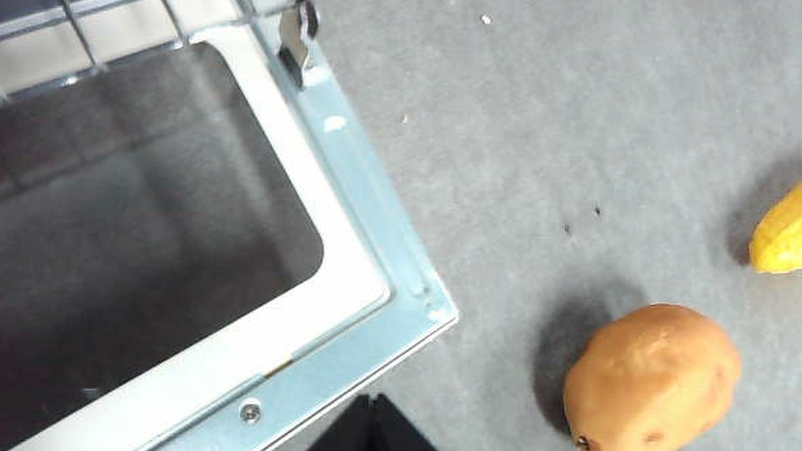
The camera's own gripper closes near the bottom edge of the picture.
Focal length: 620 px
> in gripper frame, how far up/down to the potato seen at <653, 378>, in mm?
down: 59
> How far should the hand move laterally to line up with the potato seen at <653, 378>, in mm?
right: 120
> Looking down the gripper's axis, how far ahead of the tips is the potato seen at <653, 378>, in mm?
134
